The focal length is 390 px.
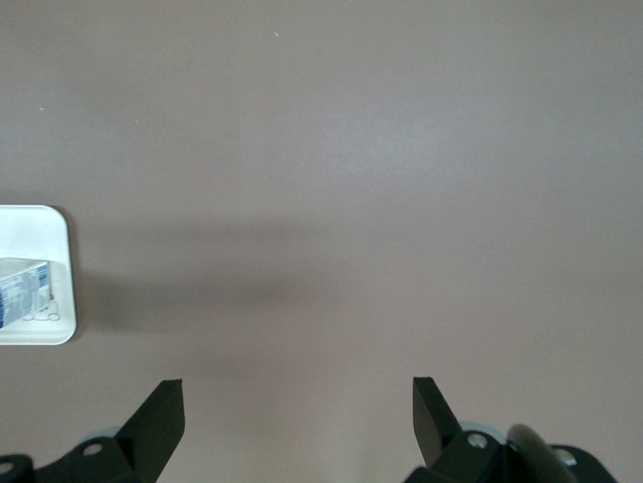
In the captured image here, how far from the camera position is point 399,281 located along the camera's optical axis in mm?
603

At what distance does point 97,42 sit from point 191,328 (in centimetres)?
44.1

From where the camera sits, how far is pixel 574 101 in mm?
558

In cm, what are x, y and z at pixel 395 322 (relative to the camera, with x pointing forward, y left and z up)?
(61.3, -11.3, -12.5)

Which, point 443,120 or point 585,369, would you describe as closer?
point 443,120

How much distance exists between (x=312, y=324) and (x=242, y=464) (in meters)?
0.278

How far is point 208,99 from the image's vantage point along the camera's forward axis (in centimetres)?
56.1

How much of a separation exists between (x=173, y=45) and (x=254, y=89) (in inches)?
5.10

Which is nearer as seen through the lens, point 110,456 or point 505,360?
point 110,456

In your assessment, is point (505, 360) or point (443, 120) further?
point (505, 360)

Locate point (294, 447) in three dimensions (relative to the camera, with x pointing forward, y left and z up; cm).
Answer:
(65.0, 4.9, -34.3)

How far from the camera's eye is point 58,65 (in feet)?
1.818

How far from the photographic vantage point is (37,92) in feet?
1.837

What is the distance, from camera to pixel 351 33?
0.546 m

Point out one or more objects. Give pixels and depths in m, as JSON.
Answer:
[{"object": "tray", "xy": [41, 227], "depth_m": 0.585}, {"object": "carton", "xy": [22, 291], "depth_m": 0.540}]

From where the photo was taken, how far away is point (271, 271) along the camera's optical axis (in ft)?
1.972

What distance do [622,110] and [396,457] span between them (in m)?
0.643

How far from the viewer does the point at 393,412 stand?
639mm
